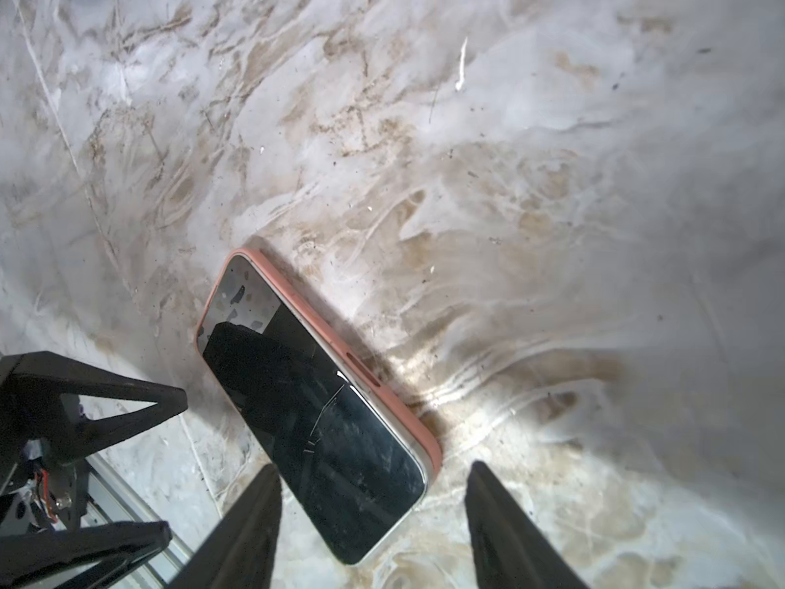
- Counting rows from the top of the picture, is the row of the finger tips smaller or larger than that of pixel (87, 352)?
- larger
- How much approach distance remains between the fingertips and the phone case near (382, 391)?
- 55 millimeters
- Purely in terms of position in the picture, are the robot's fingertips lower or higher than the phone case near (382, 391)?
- lower
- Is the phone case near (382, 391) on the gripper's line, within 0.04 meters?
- yes
